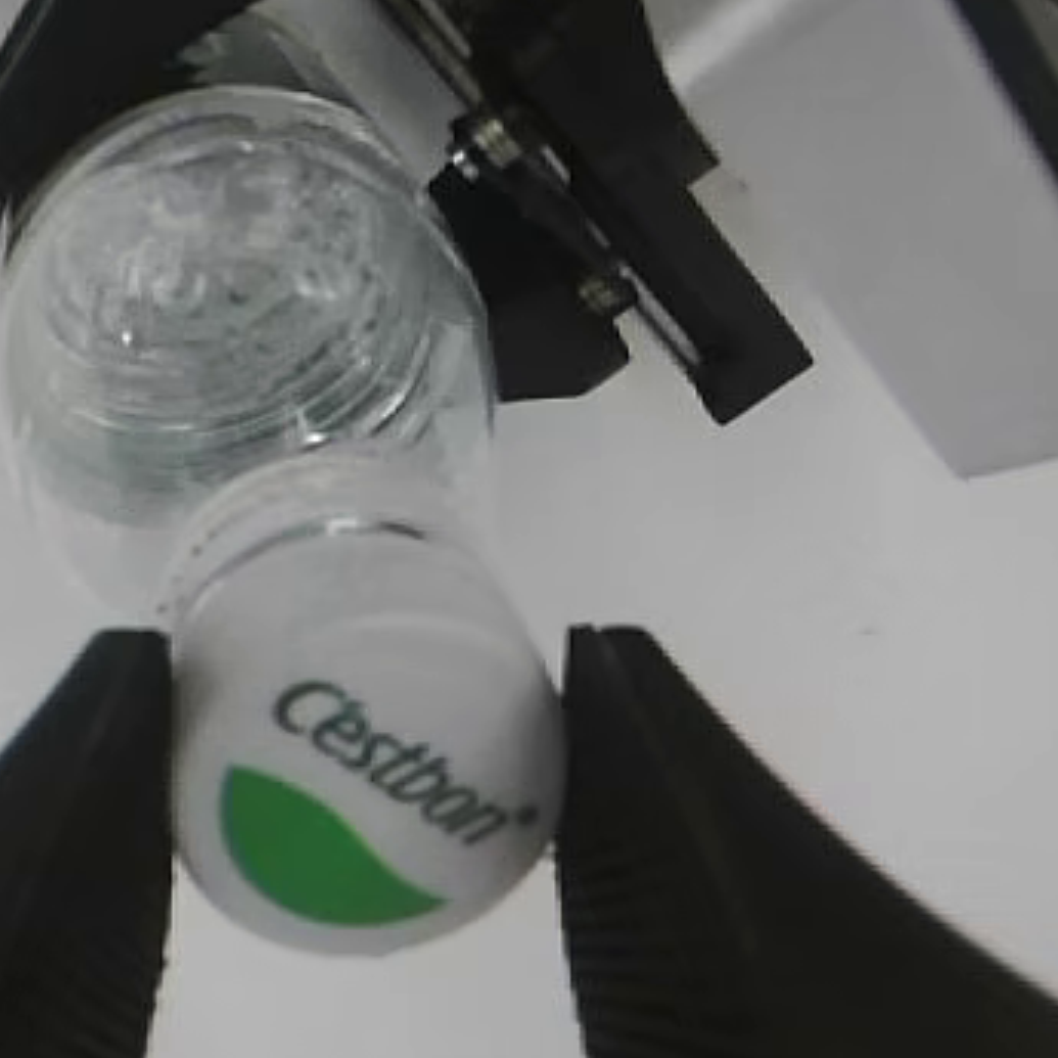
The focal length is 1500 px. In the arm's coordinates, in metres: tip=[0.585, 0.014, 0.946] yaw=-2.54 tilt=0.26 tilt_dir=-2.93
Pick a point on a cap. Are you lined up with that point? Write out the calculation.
Cap: at (363, 780)
Spot straight below the gripper: (373, 746)
Gap right in the picture ≈ -0.001 m
Gap up in the picture ≈ -0.002 m
Picture right, in the arm's axes = (cos(yaw), sin(yaw)) = (cos(-2.54), sin(-2.54)) = (-0.824, -0.566)
Picture up, in the arm's axes = (-sin(yaw), cos(yaw)) = (0.566, -0.824)
Move = gap right × picture right + gap up × picture up = -0.001 × (-0.824, -0.566) + (-0.002) × (0.566, -0.824) = (0.000, 0.002) m
Target = tip + move = (0.585, 0.014) + (0.000, 0.002) = (0.585, 0.016) m
Distance to move = √(0.000² + 0.002²) = 0.002 m
Lined up (within 0.02 m)? 0.002 < 0.02, so yes
